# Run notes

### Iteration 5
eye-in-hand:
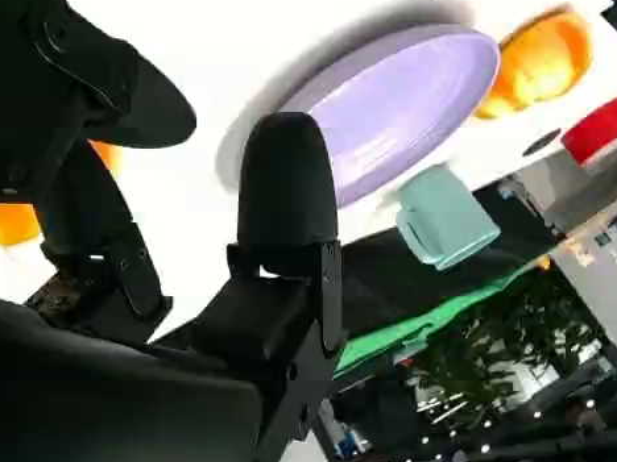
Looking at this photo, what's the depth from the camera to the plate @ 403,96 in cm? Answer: 36.2 cm
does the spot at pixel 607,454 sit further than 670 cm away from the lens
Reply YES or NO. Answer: NO
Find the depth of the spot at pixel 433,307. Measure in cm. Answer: 106.0 cm

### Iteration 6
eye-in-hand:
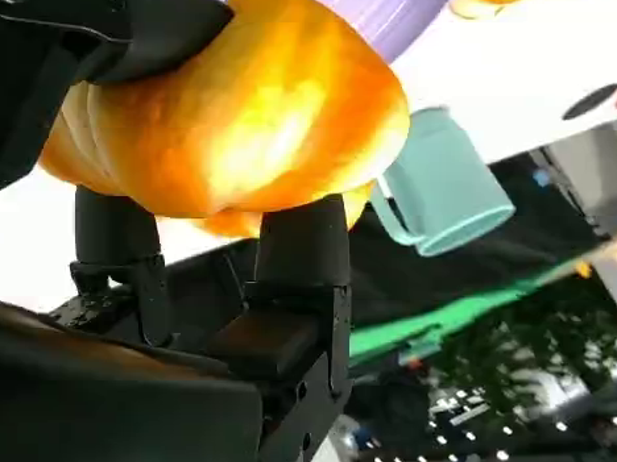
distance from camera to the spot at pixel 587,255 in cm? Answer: 105.5 cm
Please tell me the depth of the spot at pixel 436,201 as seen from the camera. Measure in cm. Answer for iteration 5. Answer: 56.5 cm

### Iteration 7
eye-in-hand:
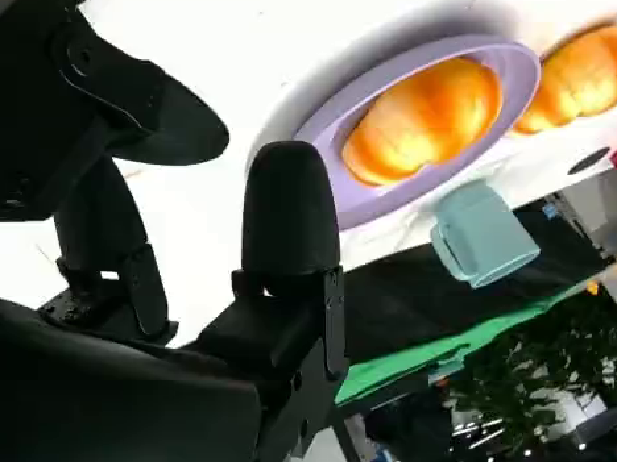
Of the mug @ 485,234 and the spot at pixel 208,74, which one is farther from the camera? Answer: The mug @ 485,234
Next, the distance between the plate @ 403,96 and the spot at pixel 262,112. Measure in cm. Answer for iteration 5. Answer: 11.5 cm
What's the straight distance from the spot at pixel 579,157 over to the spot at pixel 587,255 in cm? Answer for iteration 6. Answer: 106.0 cm
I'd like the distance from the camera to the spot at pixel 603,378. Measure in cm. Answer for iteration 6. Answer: 361.6 cm
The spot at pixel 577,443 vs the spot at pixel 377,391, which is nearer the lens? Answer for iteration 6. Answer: The spot at pixel 377,391
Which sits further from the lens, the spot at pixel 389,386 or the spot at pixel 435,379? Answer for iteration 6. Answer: The spot at pixel 435,379
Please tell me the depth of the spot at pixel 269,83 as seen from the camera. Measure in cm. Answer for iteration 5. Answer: 27.5 cm
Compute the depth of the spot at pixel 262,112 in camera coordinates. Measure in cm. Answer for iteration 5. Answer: 29.5 cm
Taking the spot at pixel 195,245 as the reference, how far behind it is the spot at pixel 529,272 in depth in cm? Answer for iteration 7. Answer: 75.6 cm
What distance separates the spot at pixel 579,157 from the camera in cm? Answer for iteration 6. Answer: 196.8 cm
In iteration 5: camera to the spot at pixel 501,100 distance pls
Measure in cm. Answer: 39.8 cm
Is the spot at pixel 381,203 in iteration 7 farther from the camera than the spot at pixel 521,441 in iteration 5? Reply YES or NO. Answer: NO
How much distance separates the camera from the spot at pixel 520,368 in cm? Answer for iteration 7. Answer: 400.7 cm
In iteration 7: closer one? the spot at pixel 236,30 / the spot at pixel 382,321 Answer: The spot at pixel 236,30
